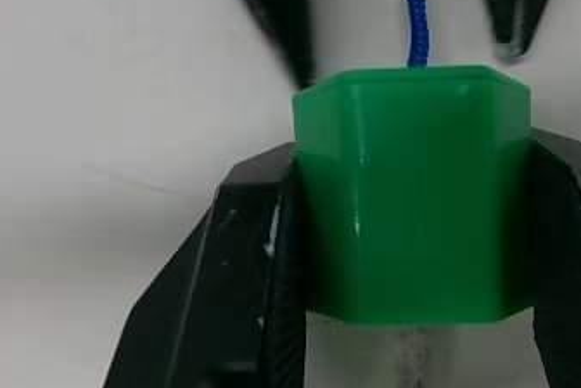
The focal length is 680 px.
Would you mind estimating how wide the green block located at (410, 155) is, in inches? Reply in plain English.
1.0 in wide.
